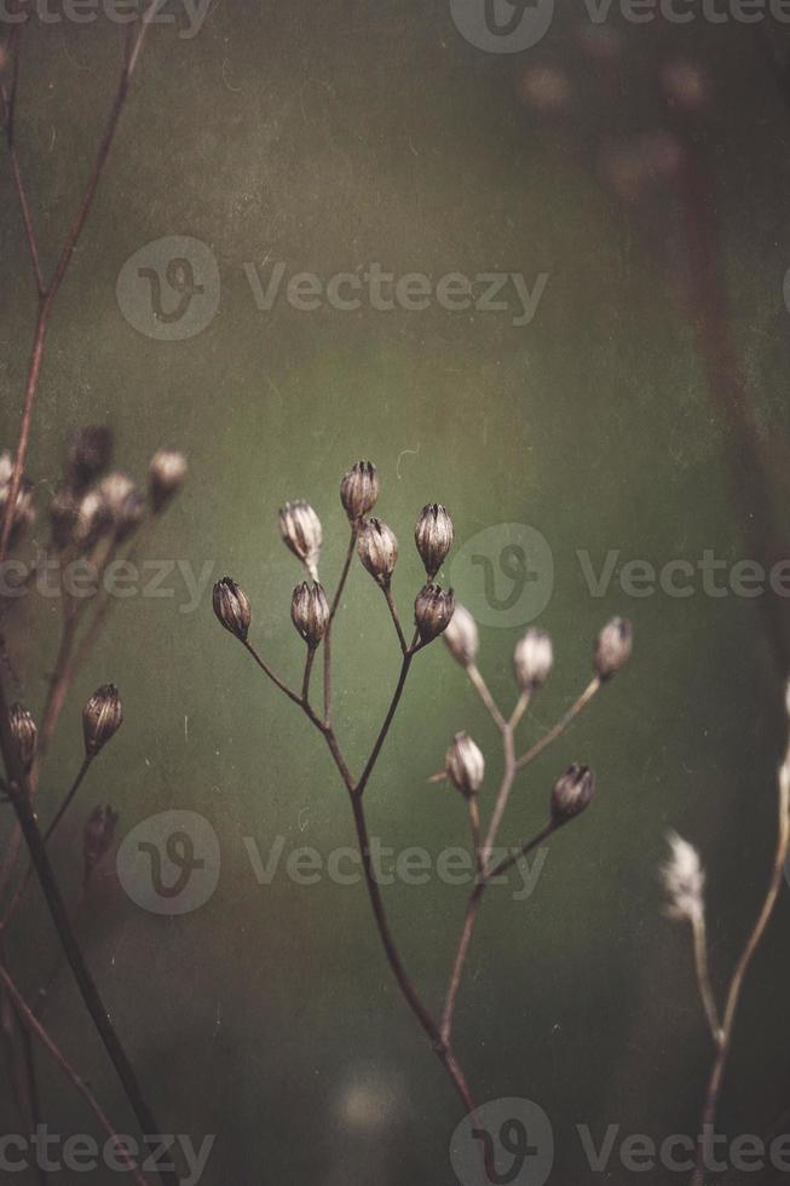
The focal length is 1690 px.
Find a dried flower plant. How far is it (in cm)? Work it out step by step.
Pixel: (460, 747)
Endpoints: (349, 471), (474, 1105)
Size in the image = sqrt((474 - 349)**2 + (1105 - 471)**2) = 646 px
Physical size ~ 6.3 cm
Distance from the camera = focal length * physical size / size in the image = 1690 * 6.3 / 646 = 16.5 cm
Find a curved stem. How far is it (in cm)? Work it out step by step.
Pixel: (332, 620)
Endpoints: (324, 721), (353, 525)
Size in the image = sqrt((353 - 324)**2 + (721 - 525)**2) = 198 px
Physical size ~ 1.9 cm
Distance from the camera = focal length * physical size / size in the image = 1690 * 1.9 / 198 = 16.2 cm
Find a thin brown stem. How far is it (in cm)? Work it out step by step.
Pixel: (399, 967)
Endpoints: (351, 798), (467, 1110)
Size in the image = sqrt((467 - 351)**2 + (1110 - 798)**2) = 333 px
Physical size ~ 3.3 cm
Distance from the camera = focal length * physical size / size in the image = 1690 * 3.3 / 333 = 16.7 cm
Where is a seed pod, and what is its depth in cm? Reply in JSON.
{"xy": [684, 880], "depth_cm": 18.3}
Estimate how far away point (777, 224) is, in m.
0.186
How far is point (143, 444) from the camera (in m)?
0.176
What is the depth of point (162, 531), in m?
0.176
